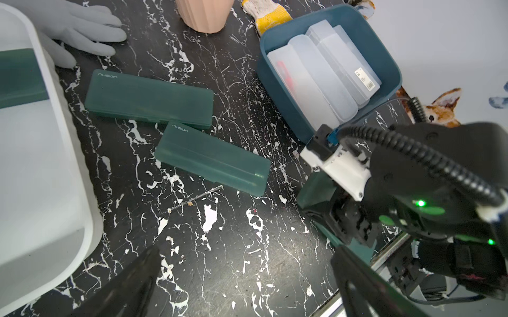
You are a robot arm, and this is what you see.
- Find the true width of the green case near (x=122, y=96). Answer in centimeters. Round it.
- I'd say 7 cm.
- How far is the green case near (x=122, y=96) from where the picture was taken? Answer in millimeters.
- It's 290 mm away.
